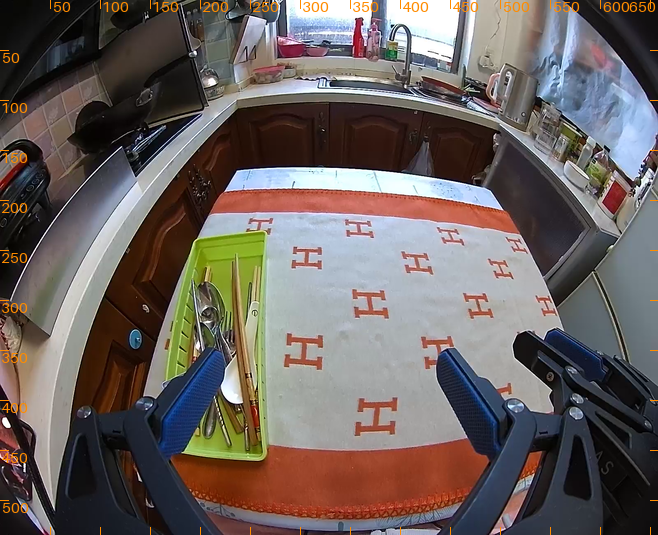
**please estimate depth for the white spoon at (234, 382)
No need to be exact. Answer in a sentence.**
The camera is 25 centimetres from the white spoon at (234, 382).

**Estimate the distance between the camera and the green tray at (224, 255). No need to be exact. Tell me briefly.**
About 38 centimetres from the camera.

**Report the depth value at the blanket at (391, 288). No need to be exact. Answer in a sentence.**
The blanket at (391, 288) sits about 36 centimetres away.

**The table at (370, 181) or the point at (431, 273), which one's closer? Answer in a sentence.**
It looks like the point at (431, 273) is nearer.

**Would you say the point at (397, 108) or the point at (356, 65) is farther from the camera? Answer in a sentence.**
The point at (356, 65) lies farther out.

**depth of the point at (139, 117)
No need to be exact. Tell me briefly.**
43 centimetres, roughly.

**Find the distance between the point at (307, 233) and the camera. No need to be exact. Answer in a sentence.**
The point at (307, 233) sits about 42 centimetres away.

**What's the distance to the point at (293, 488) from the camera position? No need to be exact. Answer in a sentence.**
It's 20 centimetres away.

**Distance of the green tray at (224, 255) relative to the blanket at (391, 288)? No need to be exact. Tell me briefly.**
approx 26 centimetres

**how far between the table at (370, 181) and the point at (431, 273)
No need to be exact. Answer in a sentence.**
They're about 27 centimetres apart.

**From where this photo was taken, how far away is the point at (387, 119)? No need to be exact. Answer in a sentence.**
The depth is 82 centimetres.

